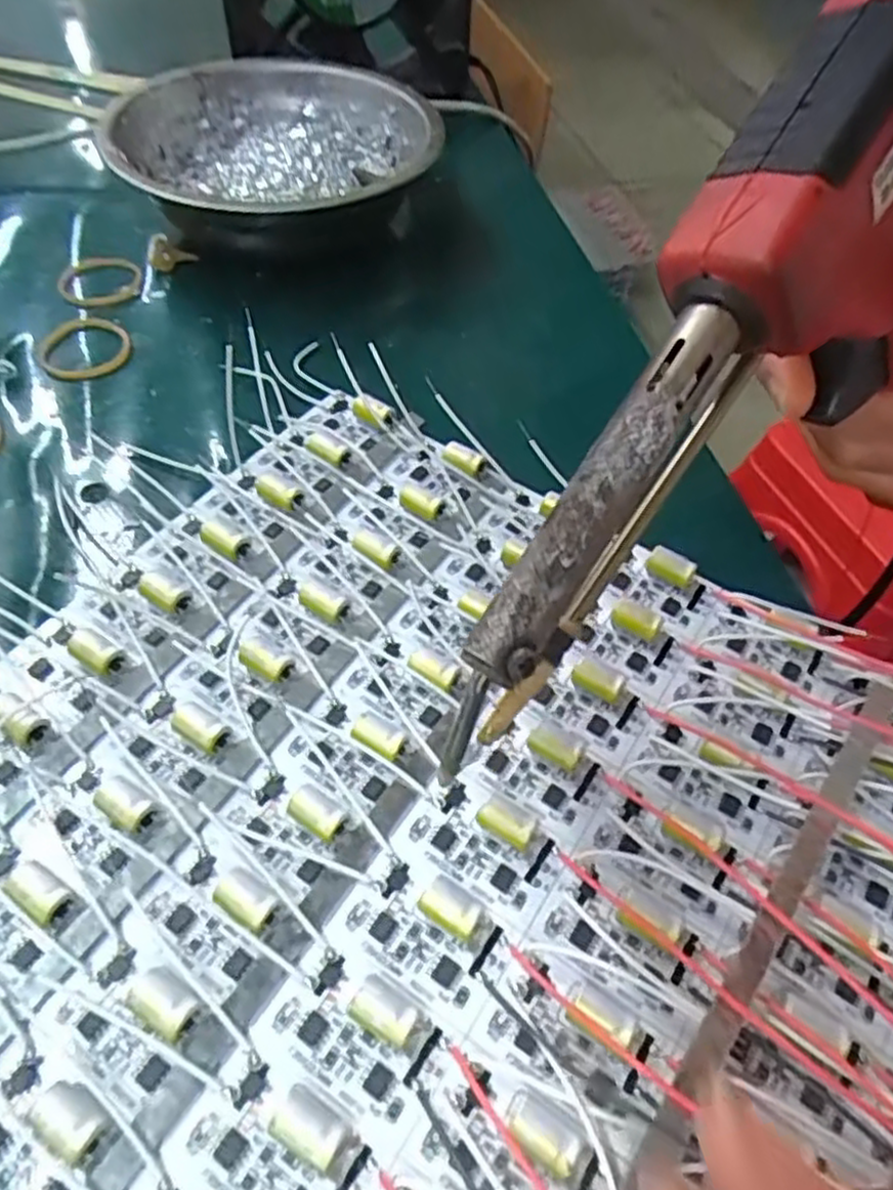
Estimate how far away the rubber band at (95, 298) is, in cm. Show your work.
Endpoints: (57, 287), (142, 276)
Physical size ≈ 3.3 cm
Size in the image = √((142 − 57)² + (287 − 276)²) = 86 px
Focal length ≈ 760 px
Depth = focal length × physical size ÷ size in the image = 760 × 3.3 ÷ 86 = 29.2 cm
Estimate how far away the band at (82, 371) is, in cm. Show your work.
Endpoints: (37, 350), (133, 350)
Physical size ≈ 3.4 cm
Size in the image = 133 − 37 = 96 px
Depth = focal length × physical size ÷ size in the image = 760 × 3.4 ÷ 96 = 26.9 cm
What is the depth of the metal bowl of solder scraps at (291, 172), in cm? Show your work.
Endpoints: (95, 141), (444, 141)
Physical size ≈ 14.1 cm
Size in the image = 444 − 95 = 349 px
Depth = focal length × physical size ÷ size in the image = 760 × 14.1 ÷ 349 = 30.7 cm
